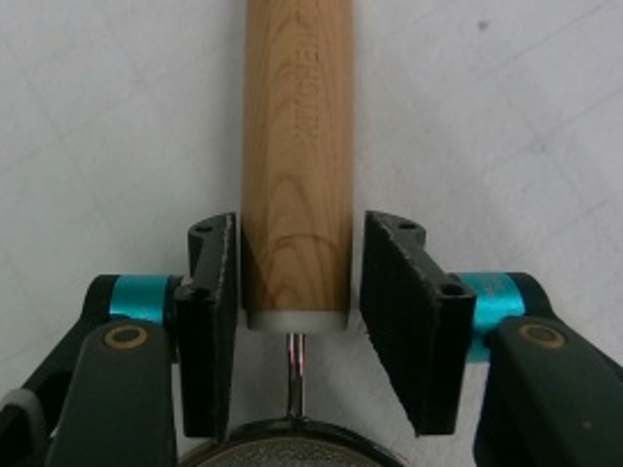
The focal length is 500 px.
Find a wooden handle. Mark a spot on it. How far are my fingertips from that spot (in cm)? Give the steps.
Where the fingertips would meet: at (288, 264), depth: about 11.2 cm
Wooden handle: at (298, 108), depth: about 9.0 cm
Ahead = object depth - fingertip depth = 9.0 - 11.2 = -2.2 cm
Right of the fingertips: about 0.0 cm
Down from the fingertips: about -2.9 cm
Straight-line distance = sqrt(ahead^2 + right^2 + down^2) = sqrt((-2.2)^2 + 0.0^2 + (-2.9)^2) = 3.6 cm
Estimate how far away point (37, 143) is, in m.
0.117
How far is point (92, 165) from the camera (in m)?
0.116
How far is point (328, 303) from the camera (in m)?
0.086
